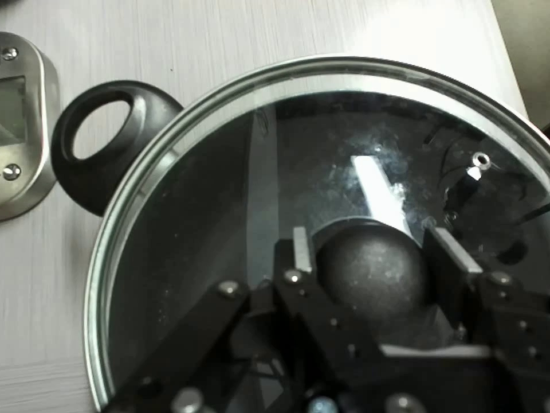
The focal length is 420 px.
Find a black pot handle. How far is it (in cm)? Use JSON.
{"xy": [89, 176], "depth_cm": 24.2}
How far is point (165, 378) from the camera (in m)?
0.085
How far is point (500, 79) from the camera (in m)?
0.353
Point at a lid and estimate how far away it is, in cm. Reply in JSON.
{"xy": [336, 139], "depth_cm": 22.9}
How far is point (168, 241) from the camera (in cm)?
21.7
